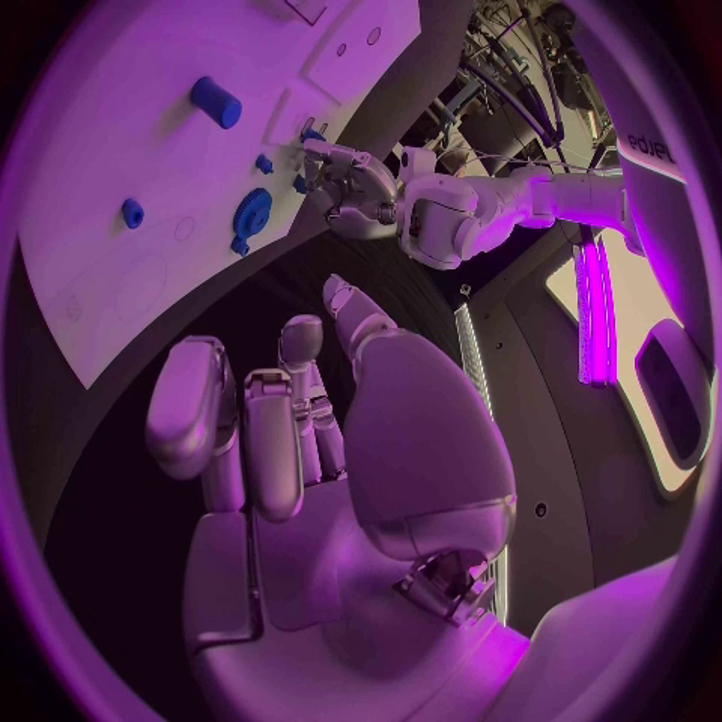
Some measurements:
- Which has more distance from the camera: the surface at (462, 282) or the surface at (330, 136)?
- The surface at (462, 282)
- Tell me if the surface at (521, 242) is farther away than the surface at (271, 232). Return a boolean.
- True
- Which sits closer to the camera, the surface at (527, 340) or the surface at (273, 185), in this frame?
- The surface at (273, 185)
